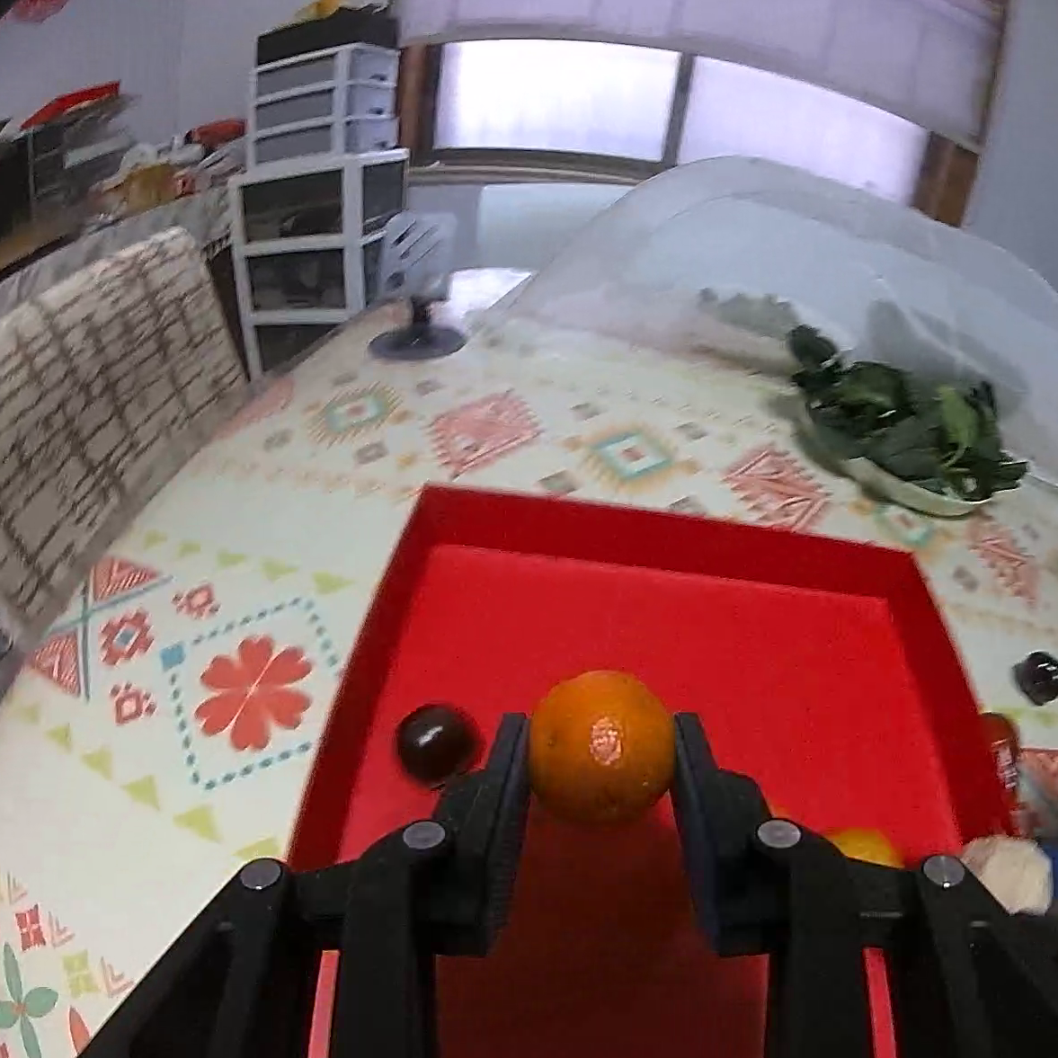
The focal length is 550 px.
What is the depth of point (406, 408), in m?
0.331
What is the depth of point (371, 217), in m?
1.005
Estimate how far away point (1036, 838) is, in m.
0.170
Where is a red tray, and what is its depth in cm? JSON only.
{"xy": [600, 1026], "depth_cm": 12.0}
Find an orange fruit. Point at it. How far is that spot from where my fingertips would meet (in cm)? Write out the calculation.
Where the fingertips would meet: pixel (600, 729), depth: about 13.1 cm
Orange fruit: pixel (600, 734), depth: about 9.5 cm
Forward = object depth - fingertip depth = 9.5 - 13.1 = -3.6 cm
Right of the fingertips: about 0.0 cm
Down from the fingertips: about -0.8 cm
Distance = sqrt(forward^2 + right^2 + down^2) = sqrt((-3.6)^2 + 0.0^2 + (-0.8)^2) = 3.7 cm
